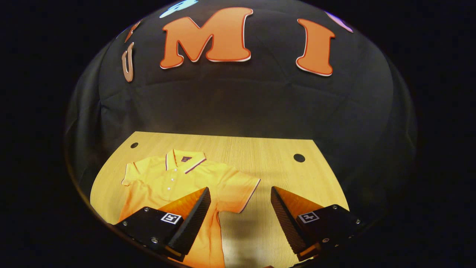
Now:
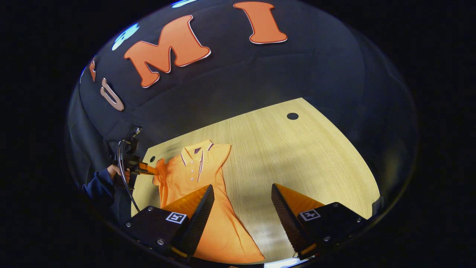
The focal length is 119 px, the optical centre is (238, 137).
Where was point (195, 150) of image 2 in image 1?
[184, 158]
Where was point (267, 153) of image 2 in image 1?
[263, 189]
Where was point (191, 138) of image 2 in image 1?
[184, 142]
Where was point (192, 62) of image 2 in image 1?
[225, 61]
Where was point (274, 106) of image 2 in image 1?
[284, 140]
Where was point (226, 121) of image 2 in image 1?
[228, 138]
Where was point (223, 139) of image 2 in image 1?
[219, 156]
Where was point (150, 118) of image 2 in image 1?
[151, 103]
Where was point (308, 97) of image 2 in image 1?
[318, 141]
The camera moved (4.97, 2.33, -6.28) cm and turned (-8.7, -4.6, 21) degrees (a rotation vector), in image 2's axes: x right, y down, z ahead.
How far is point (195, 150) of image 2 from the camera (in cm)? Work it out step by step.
Same point in image 1: (184, 158)
Lens distortion: too large to triangulate
Depth by eye ~ 52.4 cm
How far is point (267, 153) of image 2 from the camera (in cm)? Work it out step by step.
Same point in image 1: (263, 189)
Lens distortion: too large to triangulate
Depth by eye ~ 39.5 cm
